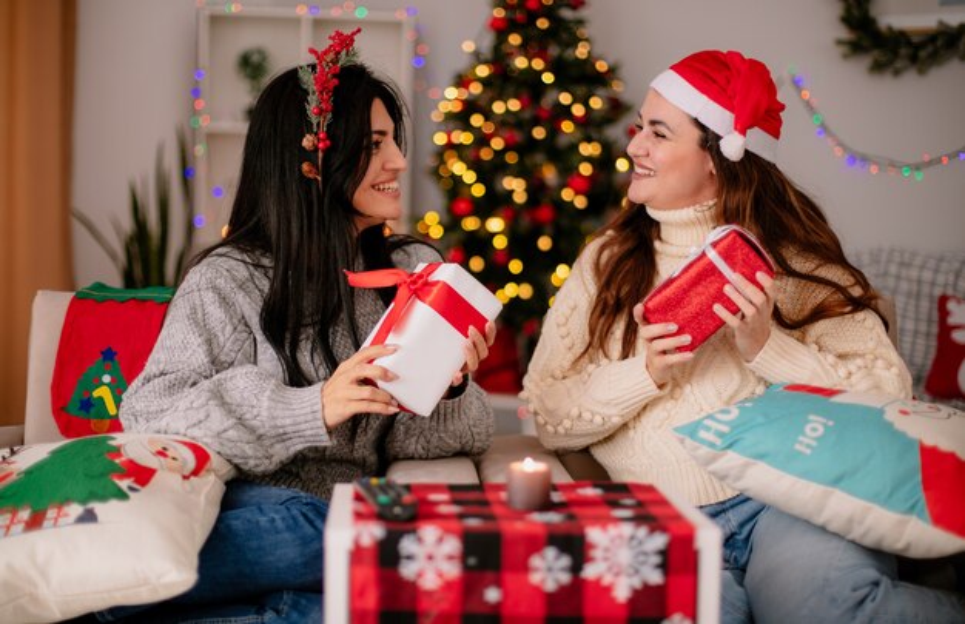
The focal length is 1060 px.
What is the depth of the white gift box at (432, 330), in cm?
170.8
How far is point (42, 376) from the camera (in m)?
2.275
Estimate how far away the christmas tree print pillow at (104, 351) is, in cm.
225.2
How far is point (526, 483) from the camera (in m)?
1.315
